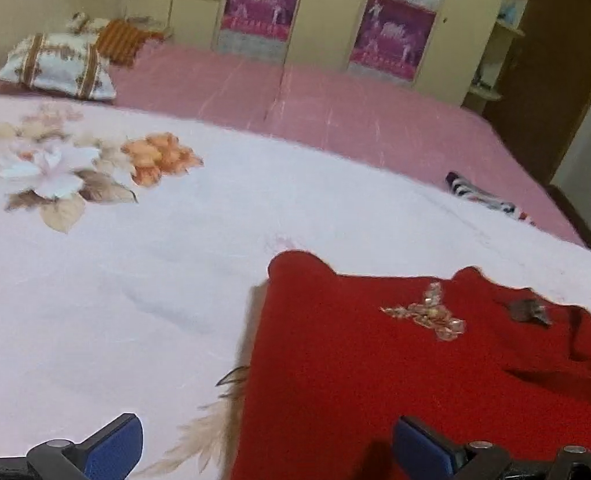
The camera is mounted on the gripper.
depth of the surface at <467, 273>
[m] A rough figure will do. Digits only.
0.30

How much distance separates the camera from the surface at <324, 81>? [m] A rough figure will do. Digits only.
1.57

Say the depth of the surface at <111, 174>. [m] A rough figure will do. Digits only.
0.31

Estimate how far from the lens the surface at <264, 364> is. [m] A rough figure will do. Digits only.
0.18

